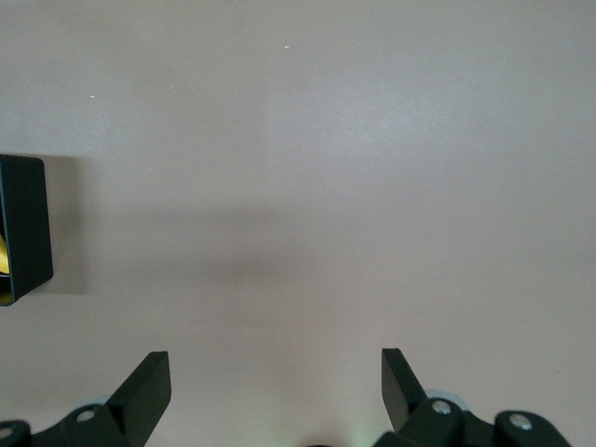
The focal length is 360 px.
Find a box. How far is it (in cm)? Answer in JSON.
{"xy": [23, 228], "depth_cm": 56.8}
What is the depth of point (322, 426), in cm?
70.5
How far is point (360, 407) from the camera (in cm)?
69.3
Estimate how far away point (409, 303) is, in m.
0.647
